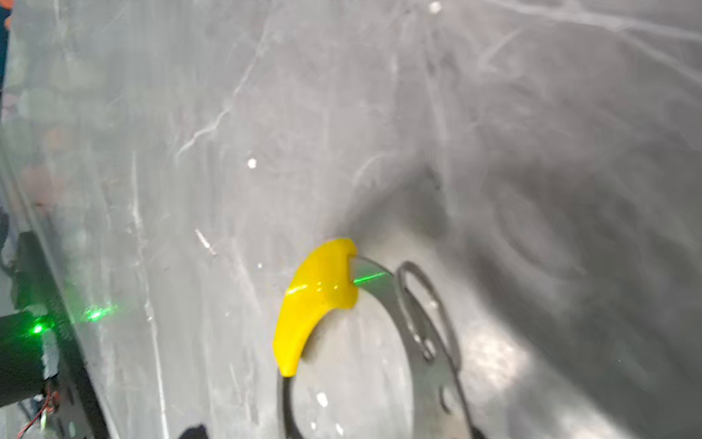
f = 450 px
Query: Range to the surface at (527, 143) in millimetres?
Result: 115 millimeters
Query: The surface at (638, 309) — depth in millimetres?
Result: 104 millimeters
Query: Distance to the surface at (146, 56) exceeds distance to the surface at (229, 125) by how much in millimetres?
Result: 43 millimeters
